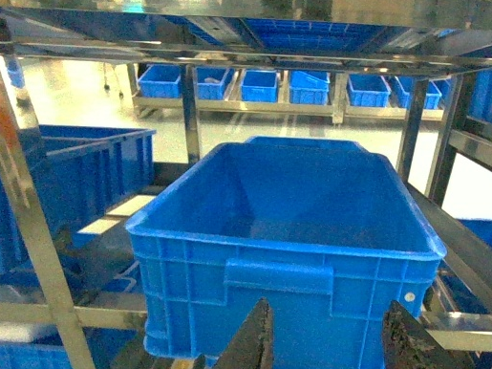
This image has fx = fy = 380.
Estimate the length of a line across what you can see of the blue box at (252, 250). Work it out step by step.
Physical size ≈ 30.2 cm
Opposite edges: (130, 234), (433, 276)
Apparent size = √((433 - 130)² + (276 - 234)²) = 306 px
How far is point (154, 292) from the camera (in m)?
0.416
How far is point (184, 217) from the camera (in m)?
0.531
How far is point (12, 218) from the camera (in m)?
0.583
